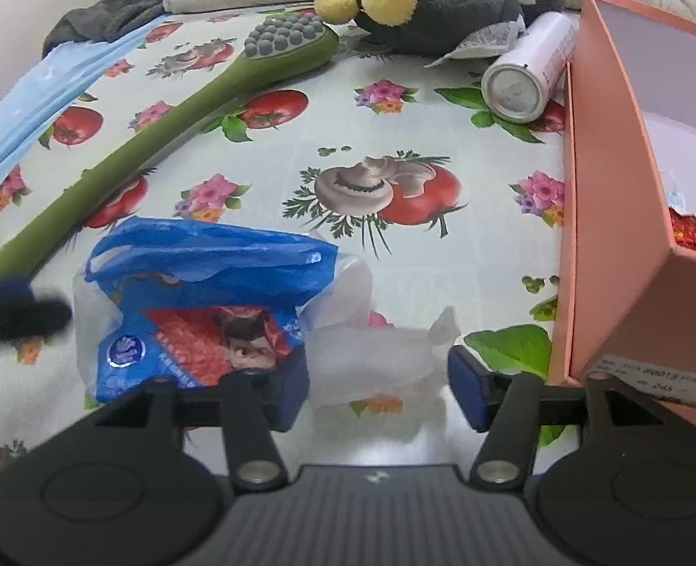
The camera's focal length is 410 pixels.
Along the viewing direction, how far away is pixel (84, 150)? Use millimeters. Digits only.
361
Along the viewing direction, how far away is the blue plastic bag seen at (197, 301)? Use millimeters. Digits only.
177
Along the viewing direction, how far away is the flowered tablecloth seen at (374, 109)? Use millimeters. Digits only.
340
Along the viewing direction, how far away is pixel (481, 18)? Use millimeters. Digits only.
316
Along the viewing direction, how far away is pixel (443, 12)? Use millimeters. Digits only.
301
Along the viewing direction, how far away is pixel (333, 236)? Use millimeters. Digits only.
262
